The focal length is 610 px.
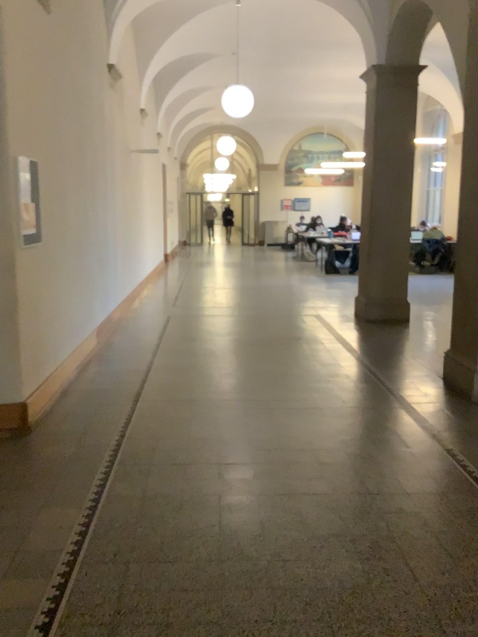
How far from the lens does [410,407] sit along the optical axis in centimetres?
459

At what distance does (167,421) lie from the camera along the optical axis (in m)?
4.29

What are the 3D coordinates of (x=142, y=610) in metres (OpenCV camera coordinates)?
(-0.37, 1.10, 2.35)

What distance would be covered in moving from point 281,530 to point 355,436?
1308mm

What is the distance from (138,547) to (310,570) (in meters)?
0.76

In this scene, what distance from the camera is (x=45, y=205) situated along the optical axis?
4.44m

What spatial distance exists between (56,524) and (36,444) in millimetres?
1042

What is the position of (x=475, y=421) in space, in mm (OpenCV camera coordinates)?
(1648, 719, 4309)

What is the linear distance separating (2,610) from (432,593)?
1.66m

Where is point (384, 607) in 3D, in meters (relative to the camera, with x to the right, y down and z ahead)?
(0.55, 1.10, 2.38)

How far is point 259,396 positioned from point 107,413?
1.18 m

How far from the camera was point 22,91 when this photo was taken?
3857 millimetres

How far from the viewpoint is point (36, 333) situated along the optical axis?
4.26 meters

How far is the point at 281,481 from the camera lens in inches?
134

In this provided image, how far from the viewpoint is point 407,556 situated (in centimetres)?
272

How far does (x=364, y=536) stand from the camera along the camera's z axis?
9.43 ft

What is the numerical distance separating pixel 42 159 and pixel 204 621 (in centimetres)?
330

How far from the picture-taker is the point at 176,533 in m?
2.87
